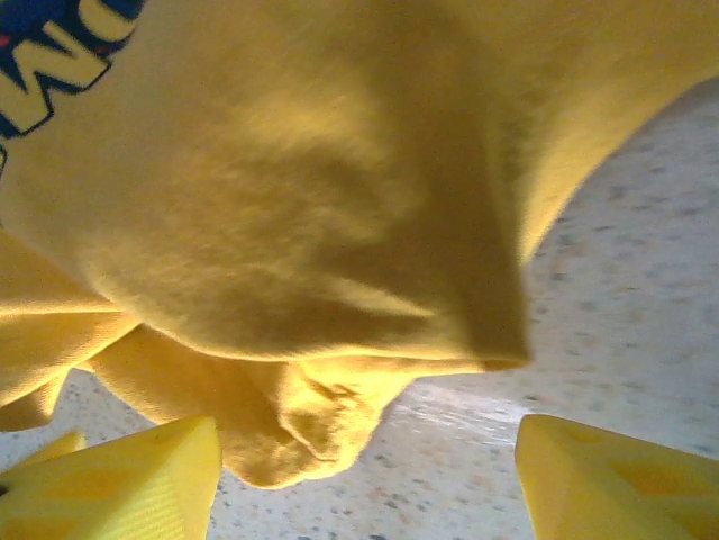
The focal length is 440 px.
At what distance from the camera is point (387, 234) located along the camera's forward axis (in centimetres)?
9.8

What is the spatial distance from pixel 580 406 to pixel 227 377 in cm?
9.7

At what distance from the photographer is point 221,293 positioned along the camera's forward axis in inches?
3.91

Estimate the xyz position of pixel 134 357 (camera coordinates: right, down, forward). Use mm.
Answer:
(-68, 25, 131)

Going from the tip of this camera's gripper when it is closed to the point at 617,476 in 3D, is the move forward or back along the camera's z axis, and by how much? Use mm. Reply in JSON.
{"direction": "back", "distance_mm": 27}

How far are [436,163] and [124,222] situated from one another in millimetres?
71

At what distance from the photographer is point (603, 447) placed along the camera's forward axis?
0.074 m

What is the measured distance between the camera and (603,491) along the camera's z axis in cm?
6.2

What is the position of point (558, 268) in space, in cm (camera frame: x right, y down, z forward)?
(4.9, -0.2, 10.9)

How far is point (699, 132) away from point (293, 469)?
129mm

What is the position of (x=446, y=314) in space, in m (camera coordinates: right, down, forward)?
(0.019, 0.009, 0.099)

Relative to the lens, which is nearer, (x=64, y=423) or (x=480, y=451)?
(x=480, y=451)

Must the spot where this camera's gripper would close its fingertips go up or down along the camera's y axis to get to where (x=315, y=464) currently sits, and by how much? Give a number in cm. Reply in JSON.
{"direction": "down", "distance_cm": 1.8}

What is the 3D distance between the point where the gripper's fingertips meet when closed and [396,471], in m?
0.054

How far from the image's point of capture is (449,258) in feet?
0.325

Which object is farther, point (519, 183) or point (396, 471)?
point (396, 471)

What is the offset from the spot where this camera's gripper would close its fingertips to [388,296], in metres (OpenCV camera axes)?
(0.005, -0.030, 0.007)

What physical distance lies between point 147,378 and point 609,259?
130 millimetres

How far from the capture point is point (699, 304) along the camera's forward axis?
0.323 feet

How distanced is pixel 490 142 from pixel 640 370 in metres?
0.066

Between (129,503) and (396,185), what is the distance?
0.244 feet

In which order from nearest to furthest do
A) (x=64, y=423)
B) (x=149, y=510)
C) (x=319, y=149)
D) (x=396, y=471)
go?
(x=149, y=510) → (x=319, y=149) → (x=396, y=471) → (x=64, y=423)

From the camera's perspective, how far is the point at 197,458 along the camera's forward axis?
0.083 meters

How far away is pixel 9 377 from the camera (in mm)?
118

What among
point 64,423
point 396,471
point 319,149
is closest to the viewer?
point 319,149

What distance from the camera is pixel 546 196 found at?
0.329 feet
